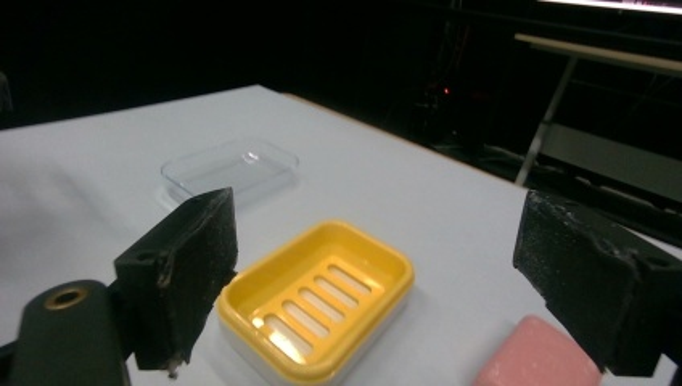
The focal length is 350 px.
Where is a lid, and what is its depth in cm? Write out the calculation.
Location: (229, 169)
Edge pixels: (170, 196), (295, 156)
Size in pixels = √((295 - 170)² + (196 - 156)²) = 131 px
Physical size ≈ 14.9 cm
Distance from the camera = focal length · physical size / size in pixels = 350 · 14.9 / 131 = 39.8 cm
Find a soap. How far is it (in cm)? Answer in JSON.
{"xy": [538, 359], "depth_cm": 21.6}
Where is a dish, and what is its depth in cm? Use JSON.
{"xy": [317, 303], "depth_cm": 25.9}
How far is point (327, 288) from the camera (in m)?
0.271
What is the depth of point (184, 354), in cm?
6.7
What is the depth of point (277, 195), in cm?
38.9
